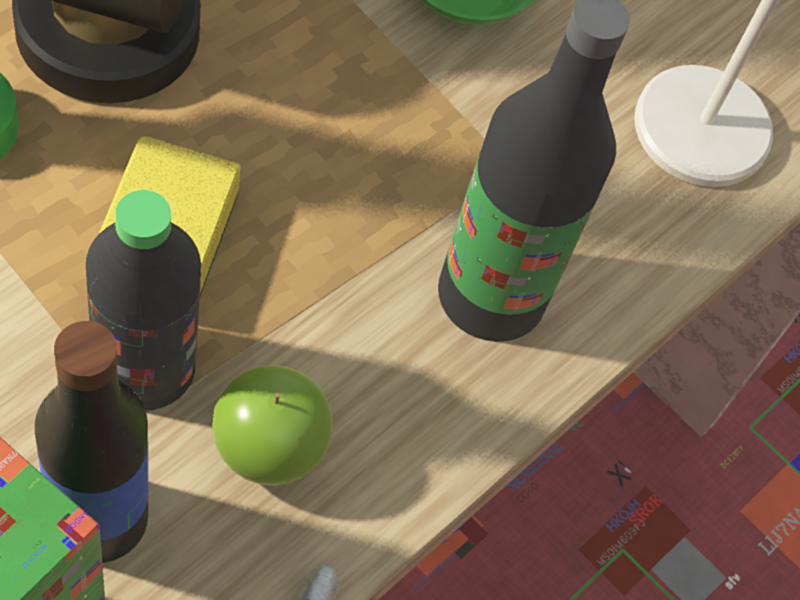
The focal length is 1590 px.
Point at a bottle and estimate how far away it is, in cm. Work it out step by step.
Pixel: (147, 297)
Edge pixels: (88, 300), (199, 300)
Size in the image = 199 - 88 = 111 px
Actual size ≈ 6.3 cm
Depth = focal length * actual size / size in the image = 1590 * 6.3 / 111 = 90.2 cm
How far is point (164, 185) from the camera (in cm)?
104.7
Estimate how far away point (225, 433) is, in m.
0.955
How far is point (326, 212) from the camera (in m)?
1.097
